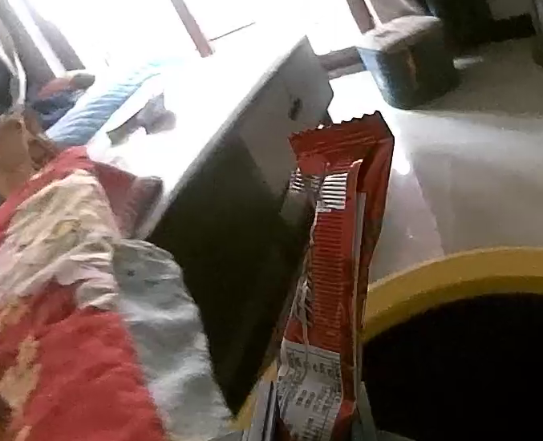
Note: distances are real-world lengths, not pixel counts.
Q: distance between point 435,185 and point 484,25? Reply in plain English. I get 0.90 m.
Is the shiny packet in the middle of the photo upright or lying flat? The packet is upright, leaning slightly.
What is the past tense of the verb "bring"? The past tense of "bring" is "brought".
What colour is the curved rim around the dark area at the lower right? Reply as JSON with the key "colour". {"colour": "yellow"}
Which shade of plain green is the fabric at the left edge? It isn't plain green; it's patterned, mostly red and pale.
